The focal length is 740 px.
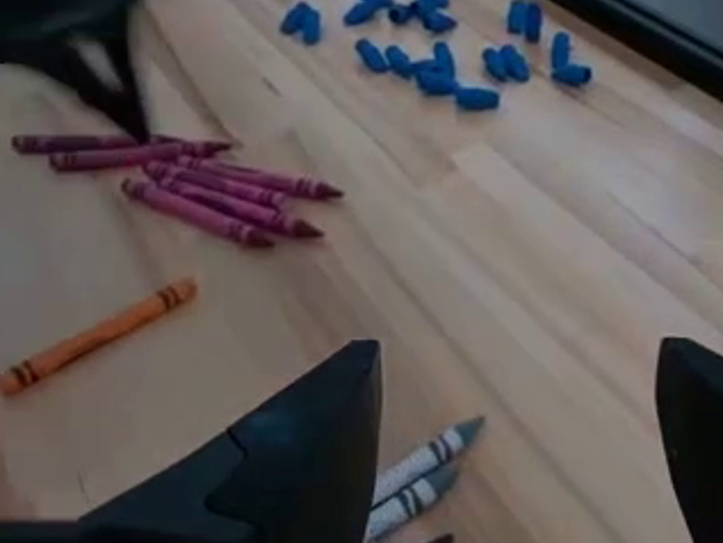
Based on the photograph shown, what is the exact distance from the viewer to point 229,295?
13.06 inches

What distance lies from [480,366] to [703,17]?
6.929 feet

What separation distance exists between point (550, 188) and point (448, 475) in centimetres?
16.4

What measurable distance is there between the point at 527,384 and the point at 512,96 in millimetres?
197

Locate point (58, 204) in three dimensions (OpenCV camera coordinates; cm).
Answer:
(-14.9, -3.4, 38.6)

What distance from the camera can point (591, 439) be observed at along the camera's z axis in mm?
264

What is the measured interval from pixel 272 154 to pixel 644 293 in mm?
204

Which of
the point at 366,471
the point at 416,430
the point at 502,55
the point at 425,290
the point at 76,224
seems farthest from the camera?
the point at 502,55

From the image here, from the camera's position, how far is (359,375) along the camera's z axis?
90mm

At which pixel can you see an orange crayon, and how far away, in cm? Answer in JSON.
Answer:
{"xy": [96, 338], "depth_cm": 31.8}

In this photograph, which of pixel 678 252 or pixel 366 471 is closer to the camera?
pixel 366 471

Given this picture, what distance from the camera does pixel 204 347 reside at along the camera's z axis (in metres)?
0.313

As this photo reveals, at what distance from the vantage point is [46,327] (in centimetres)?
33.0

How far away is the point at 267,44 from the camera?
0.480 m

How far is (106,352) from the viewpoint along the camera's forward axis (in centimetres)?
31.6

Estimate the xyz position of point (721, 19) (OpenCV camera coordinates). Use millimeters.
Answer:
(1039, -727, 1994)

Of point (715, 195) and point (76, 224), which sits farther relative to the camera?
point (76, 224)

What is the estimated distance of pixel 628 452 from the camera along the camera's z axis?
0.258m
